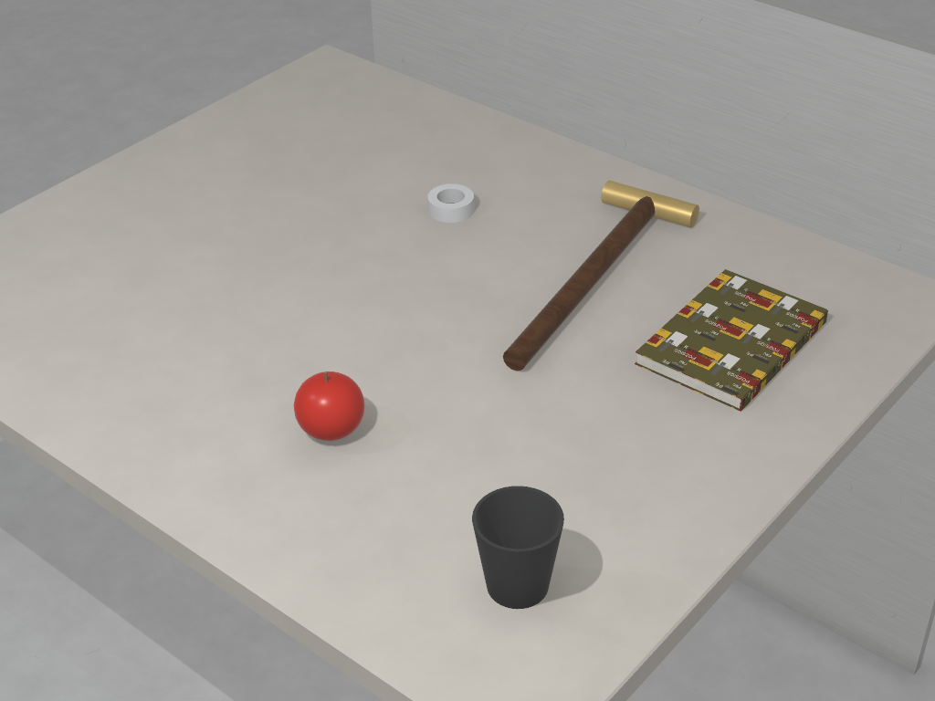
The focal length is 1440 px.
Estimate depth: the book at x=731, y=339. Report lengths in m.
around 1.45 m
Which of the cup at x=518, y=528 and pixel x=83, y=198 is at the greater distance from the camera?
pixel x=83, y=198
The hammer at x=599, y=262 — depth (m)?
around 1.54 m
What depth does the camera see pixel x=604, y=193 at (m)?
around 1.66 m
Checking: how far is pixel x=741, y=88 from my camera right now (m)?
around 1.72 m
More than 4.3 m between the camera and pixel x=638, y=162? Reply YES or NO.
NO
Please verify whether the lens is less than 3 m from pixel x=684, y=501. Reply YES or NO.
YES
Could you estimate how far pixel x=746, y=353 is from the camera (m)?
around 1.43 m
